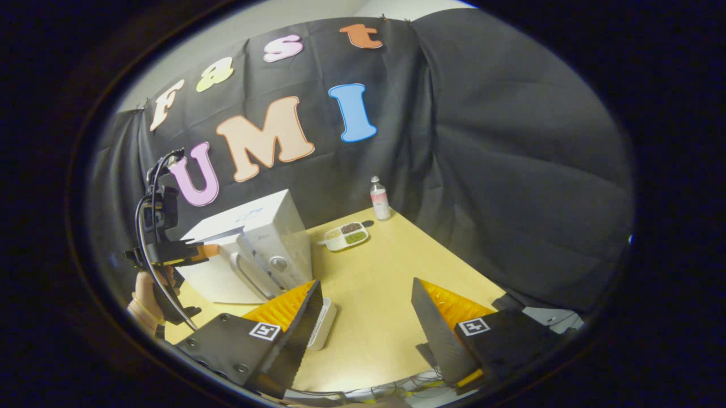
The nearer to the camera, of point (x=426, y=139) and point (x=293, y=79), is point (x=293, y=79).
Between point (x=258, y=126) and point (x=390, y=151), the one that comes first in depth is point (x=258, y=126).
From where the picture was taken, point (x=511, y=199) is about 23.3 inches away.
Seen from the camera, point (x=500, y=158) lies at a depth of 22.8 inches.
Point (x=256, y=86) appears at a camera distance of 19.6 inches.
The distance from point (x=256, y=86) to point (x=293, y=79) is 6.6 inches.
